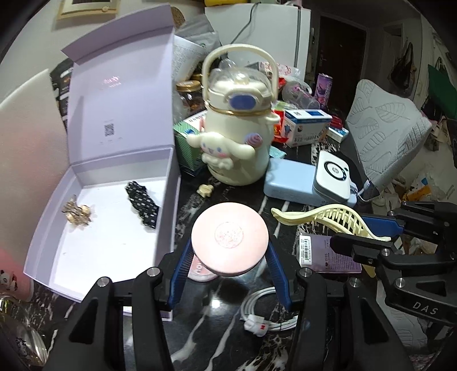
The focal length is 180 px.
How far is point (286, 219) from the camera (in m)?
0.14
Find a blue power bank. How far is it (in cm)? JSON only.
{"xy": [289, 181], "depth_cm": 24.3}
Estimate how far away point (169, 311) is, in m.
0.07
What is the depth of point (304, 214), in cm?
13.2
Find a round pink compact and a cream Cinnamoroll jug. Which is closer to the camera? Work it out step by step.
Round pink compact: pixel (229, 237), depth ~ 10.8 cm
Cream Cinnamoroll jug: pixel (238, 96), depth ~ 16.0 cm
Depths: 10.8 < 16.0
Answer: round pink compact
